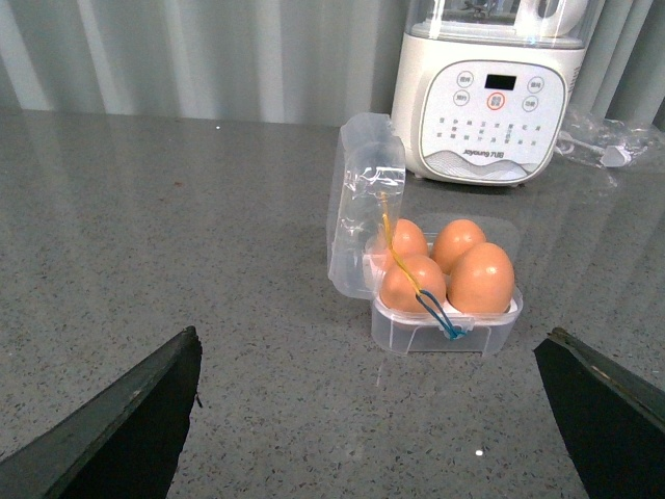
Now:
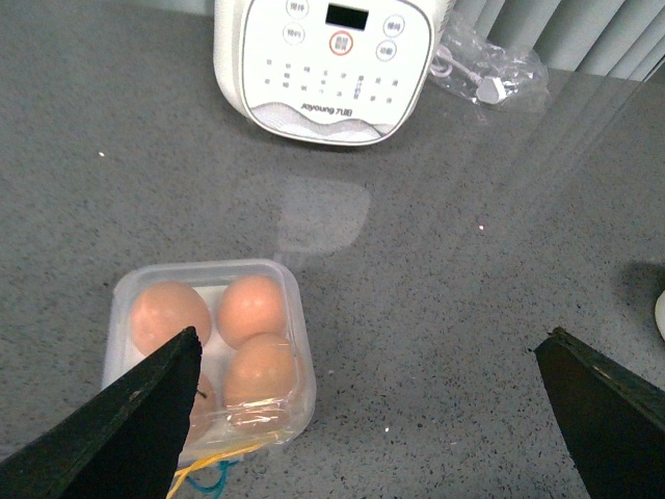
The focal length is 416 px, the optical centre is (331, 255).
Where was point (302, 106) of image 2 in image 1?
[465, 152]
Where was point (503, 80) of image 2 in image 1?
[626, 147]
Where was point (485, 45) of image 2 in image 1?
[603, 124]
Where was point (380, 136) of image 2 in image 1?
[527, 174]
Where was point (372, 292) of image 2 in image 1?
[543, 273]
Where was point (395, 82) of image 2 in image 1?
[538, 128]
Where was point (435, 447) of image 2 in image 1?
[635, 370]
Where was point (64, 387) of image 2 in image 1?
[322, 302]
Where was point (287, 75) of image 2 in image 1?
[454, 128]
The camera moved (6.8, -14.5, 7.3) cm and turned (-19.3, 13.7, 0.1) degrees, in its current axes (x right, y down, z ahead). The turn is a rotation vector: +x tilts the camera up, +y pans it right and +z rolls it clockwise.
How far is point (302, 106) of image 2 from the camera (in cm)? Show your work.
In image 1: (465, 152)
Lens distortion: small
With the camera's turn undone = (465, 152) rotated by (19.3, -13.7, -0.1) degrees = (372, -8)
Disparity in y = -8 - 106 = -114 px
Pixels from centre = -8 - 255 = -263 px
Depth = (focal length * move down - pixels from centre * move ahead) / disparity = (416 * (-14.5) - (-263) * 7.3) / (-114) = (-6032 - (-1919.9)) / (-114) = -4112.1 / (-114) = 36.1 cm
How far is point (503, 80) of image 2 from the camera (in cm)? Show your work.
In image 1: (626, 147)
Lens distortion: small
With the camera's turn undone = (626, 147) rotated by (19.3, -13.7, -0.1) degrees = (526, 4)
Disparity in y = 4 - 80 = -76 px
Pixels from centre = 4 - 255 = -251 px
Depth = (focal length * move down - pixels from centre * move ahead) / disparity = (416 * (-14.5) - (-251) * 7.3) / (-76) = (-6032 - (-1832.3)) / (-76) = -4199.7 / (-76) = 55.3 cm
